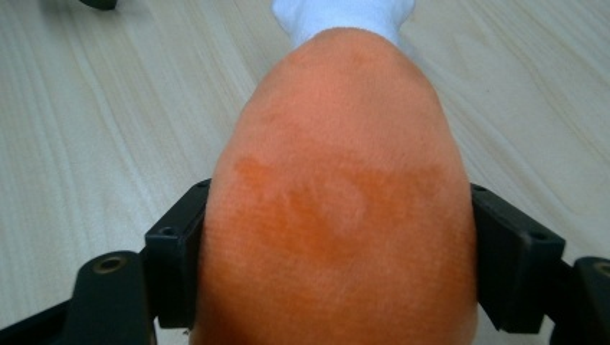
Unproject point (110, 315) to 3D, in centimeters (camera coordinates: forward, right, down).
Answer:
(5.0, -3.1, 2.3)

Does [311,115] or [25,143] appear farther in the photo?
[25,143]

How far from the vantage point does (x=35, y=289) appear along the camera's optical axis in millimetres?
120

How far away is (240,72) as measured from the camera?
0.498 feet

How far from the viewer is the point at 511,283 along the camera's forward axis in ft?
0.222

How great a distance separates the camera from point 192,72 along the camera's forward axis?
0.153m

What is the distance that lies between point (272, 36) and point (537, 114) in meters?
0.130

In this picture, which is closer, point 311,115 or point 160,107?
point 311,115

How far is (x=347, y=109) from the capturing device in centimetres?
6.8

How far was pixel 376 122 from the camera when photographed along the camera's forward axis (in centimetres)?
6.9

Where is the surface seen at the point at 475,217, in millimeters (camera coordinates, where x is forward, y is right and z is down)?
(81, 45, 12)

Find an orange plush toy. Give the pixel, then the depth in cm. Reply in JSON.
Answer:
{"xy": [338, 209], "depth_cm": 6.2}

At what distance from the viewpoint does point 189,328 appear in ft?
0.236

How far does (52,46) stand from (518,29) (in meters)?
0.239

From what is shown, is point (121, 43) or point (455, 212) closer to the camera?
point (455, 212)

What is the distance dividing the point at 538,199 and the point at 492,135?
0.032m

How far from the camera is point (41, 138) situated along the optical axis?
14.2 centimetres

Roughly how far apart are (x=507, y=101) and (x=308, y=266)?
13.4 cm
